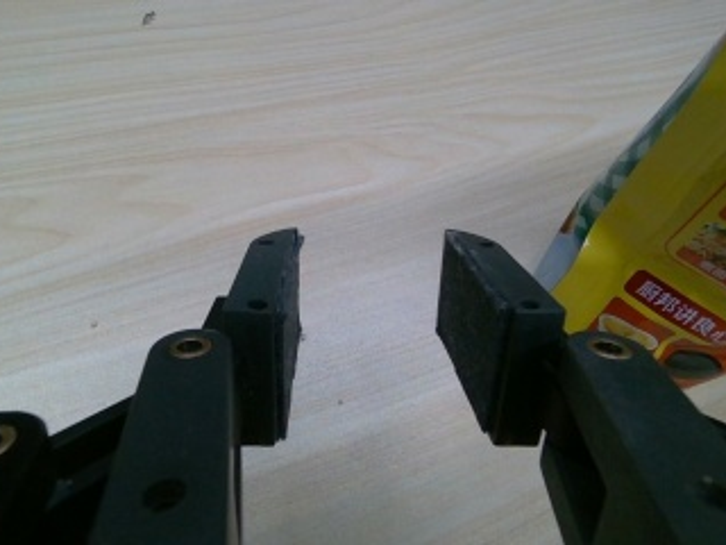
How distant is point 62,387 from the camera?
135mm

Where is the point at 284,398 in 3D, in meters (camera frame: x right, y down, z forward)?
(-0.014, 0.022, 0.084)

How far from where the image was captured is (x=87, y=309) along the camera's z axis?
0.15 metres

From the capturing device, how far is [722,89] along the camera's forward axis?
8.5 cm

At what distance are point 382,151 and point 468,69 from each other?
0.289 feet

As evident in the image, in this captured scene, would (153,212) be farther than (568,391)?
Yes

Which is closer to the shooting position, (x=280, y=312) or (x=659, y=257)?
(x=280, y=312)

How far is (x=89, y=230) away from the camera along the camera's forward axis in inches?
6.63

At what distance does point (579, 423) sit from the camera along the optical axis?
0.07 m

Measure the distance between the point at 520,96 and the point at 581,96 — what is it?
0.114 feet

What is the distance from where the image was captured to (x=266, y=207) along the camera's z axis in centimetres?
18.6

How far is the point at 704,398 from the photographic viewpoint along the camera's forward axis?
0.530 feet

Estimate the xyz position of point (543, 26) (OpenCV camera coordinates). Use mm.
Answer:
(109, -150, 304)

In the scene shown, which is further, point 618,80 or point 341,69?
point 618,80

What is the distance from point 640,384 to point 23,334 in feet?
0.52

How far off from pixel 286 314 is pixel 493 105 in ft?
0.65

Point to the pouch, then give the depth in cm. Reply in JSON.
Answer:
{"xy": [720, 214], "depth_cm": 9.9}

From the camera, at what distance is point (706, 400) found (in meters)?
0.16
